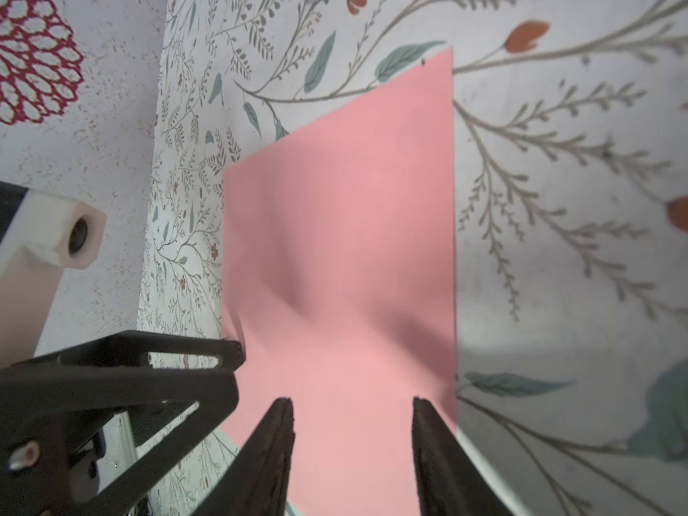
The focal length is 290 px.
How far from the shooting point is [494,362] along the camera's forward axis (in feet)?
0.292

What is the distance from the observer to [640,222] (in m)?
0.066

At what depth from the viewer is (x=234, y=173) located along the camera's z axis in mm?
225

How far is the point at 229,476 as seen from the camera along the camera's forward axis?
65 mm

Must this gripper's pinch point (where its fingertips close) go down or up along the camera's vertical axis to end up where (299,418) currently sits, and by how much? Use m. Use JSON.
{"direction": "down", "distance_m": 0.035}

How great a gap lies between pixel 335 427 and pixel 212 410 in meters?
0.057

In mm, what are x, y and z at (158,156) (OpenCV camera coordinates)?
(-251, -129, 397)

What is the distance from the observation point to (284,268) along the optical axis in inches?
6.85

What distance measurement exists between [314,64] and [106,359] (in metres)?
0.203

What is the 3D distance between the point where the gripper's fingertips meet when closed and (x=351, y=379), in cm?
3.8

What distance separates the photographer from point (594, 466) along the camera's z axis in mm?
72

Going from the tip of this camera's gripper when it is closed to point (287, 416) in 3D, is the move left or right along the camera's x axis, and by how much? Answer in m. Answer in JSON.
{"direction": "left", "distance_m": 0.019}

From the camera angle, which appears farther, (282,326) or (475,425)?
(282,326)

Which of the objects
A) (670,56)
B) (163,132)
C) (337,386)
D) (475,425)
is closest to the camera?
(670,56)

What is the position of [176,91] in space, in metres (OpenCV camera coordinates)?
(-0.197, -0.184, 0.342)

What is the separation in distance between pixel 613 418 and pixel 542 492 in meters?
0.029

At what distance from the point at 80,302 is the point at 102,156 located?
0.734 feet

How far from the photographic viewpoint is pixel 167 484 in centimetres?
34.5

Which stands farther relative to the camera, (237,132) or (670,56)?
(237,132)

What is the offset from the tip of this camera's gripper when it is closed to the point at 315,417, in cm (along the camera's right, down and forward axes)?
(-1.7, 2.9, 5.7)

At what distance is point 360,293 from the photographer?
0.129 m

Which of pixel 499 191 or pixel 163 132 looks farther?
pixel 163 132

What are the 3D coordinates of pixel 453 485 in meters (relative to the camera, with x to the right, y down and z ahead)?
(0.023, 0.045, 0.061)

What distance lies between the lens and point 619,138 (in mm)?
68

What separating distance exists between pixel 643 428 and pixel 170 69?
19.16 inches

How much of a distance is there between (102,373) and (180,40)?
0.367m

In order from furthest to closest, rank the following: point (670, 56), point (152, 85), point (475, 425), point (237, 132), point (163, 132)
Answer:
point (152, 85), point (163, 132), point (237, 132), point (475, 425), point (670, 56)
